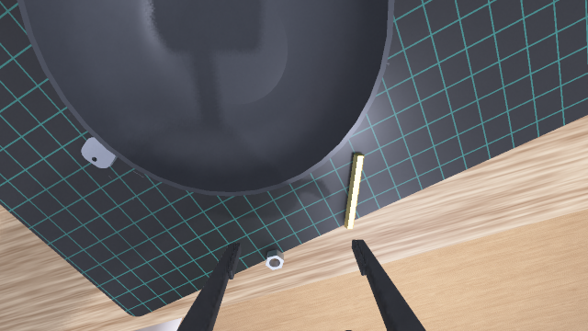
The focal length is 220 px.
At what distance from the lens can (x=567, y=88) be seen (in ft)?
0.57

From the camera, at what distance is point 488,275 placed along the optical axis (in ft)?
3.83

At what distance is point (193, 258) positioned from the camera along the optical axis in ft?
0.72

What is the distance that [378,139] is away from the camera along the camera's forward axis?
0.18 m

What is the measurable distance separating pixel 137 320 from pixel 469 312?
167.9cm

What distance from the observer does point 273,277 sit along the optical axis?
0.764ft

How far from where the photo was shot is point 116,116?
13.8 cm

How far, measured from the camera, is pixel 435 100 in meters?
0.17

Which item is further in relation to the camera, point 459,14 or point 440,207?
point 440,207

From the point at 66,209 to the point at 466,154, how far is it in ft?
1.16

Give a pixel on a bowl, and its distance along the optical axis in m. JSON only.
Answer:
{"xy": [215, 82], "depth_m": 0.161}

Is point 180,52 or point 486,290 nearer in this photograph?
point 180,52

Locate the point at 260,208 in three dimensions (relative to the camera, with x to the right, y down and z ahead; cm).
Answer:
(-3.1, 3.9, 20.3)

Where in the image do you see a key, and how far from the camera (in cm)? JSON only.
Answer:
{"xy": [97, 153], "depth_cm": 17.7}

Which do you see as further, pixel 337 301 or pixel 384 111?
pixel 337 301

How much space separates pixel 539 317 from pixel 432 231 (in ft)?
6.16

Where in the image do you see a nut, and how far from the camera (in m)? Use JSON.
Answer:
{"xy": [275, 263], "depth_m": 0.222}

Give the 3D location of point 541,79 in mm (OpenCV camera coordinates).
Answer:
(191, -66, 172)

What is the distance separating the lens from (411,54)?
0.16 metres

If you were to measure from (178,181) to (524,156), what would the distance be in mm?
280
